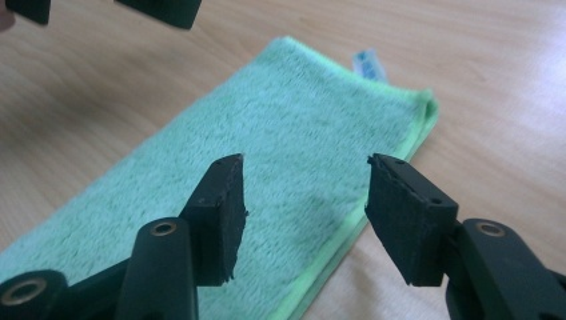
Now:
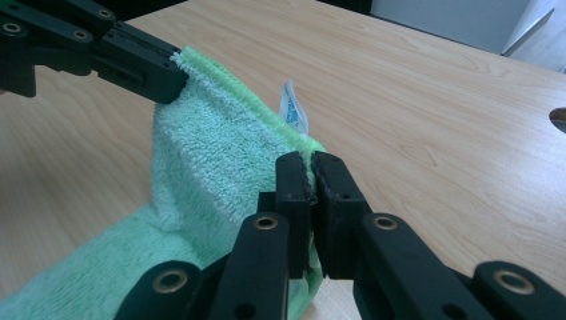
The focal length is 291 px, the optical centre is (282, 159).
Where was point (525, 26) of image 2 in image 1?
out of view
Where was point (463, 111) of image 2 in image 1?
[504, 18]
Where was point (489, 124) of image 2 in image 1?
[539, 28]
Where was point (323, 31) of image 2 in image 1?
out of view
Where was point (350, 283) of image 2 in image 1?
hidden
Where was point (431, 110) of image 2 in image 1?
[465, 22]
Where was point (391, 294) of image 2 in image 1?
on the gripper
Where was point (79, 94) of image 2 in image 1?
[51, 58]
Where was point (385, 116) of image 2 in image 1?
[412, 36]
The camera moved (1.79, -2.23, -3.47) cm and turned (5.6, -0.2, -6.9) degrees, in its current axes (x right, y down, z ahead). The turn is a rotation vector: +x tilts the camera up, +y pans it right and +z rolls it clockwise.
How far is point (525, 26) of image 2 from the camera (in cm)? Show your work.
In image 1: out of view, so can't triangulate
Estimated depth ~ 148.4 cm
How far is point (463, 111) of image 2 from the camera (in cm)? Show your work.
In image 1: (504, 18)
Lens distortion: small
Corrected for the turn = (504, 18) rotated by (-5.6, 0.2, 6.9) degrees = (511, 78)
Shift in x = 511 - 463 = 48 px
Pixels from centre = 511 - 282 = 229 px
Depth = (focal length * move right - pixels from centre * move ahead) / shift = (291 * 1.79 - 229 * (-3.47)) / 48 = (520.89 - (-794.63)) / 48 = 1315.52 / 48 = 27.4 cm
